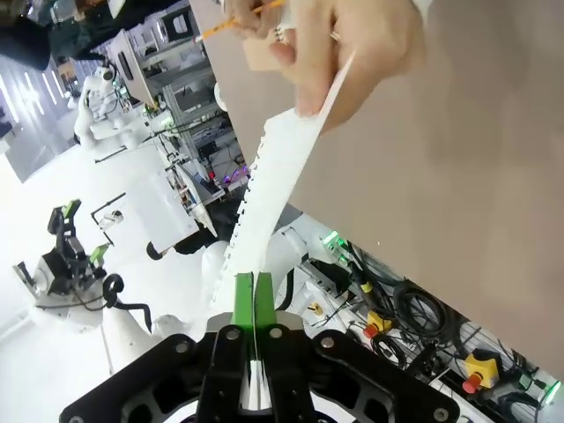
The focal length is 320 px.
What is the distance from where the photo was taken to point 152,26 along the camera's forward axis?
2142 mm

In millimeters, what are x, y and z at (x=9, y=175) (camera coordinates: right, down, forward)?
(-3201, -509, 2737)

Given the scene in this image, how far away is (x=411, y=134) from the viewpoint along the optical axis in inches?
13.87

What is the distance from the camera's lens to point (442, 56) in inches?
10.05

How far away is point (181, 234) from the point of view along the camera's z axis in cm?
243.8

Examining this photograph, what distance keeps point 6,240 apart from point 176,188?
244.0cm

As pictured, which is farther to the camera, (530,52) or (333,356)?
(530,52)

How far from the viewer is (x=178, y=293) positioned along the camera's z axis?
3.172 m

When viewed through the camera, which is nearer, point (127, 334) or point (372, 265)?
point (127, 334)

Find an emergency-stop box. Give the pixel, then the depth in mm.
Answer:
[478, 364], 589 mm

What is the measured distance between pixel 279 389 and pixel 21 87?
14.644 feet

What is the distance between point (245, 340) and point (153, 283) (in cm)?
337.9

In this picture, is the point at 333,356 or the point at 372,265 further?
the point at 372,265

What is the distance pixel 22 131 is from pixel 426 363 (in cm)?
434.2

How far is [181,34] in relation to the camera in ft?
7.425

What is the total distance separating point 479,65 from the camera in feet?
0.746

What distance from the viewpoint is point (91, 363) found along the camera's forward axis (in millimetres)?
2649

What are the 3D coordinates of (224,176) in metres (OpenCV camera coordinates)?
(-0.573, -0.416, 3.083)
